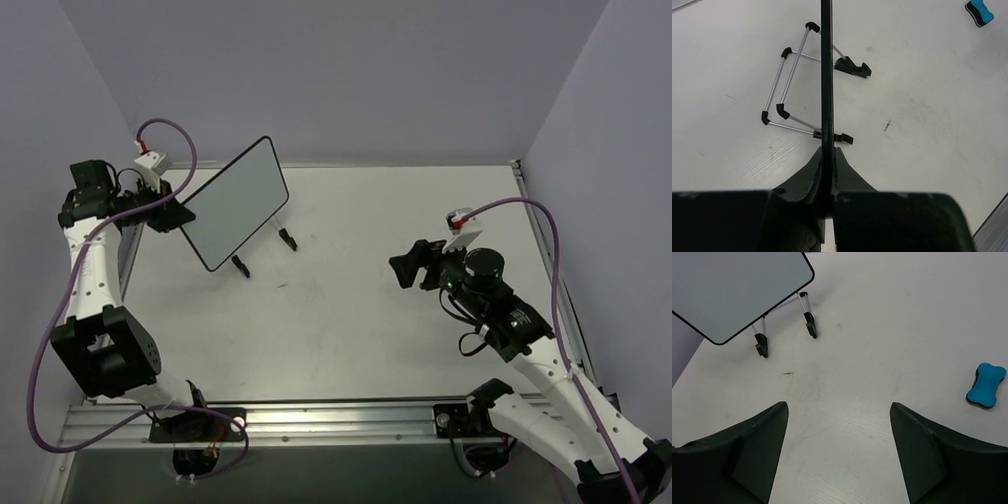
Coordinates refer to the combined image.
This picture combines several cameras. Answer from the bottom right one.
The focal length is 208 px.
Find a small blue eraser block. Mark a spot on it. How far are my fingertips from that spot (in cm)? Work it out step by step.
Where the fingertips would meet: pixel (834, 403), depth ≈ 14.9 cm
Small blue eraser block: pixel (986, 386), depth ≈ 31.8 cm
Forward = object depth - fingertip depth = 31.8 - 14.9 = 16.9 cm
Right of the fingertips ≈ 23.2 cm
Down from the fingertips ≈ -0.5 cm
Straight-line distance = sqrt(forward^2 + right^2 + down^2) = sqrt(16.9^2 + 23.2^2 + (-0.5)^2) = 28.7 cm
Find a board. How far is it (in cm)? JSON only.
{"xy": [735, 288], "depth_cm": 43.7}
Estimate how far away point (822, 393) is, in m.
0.44
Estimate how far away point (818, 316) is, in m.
0.54
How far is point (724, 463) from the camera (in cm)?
6.9
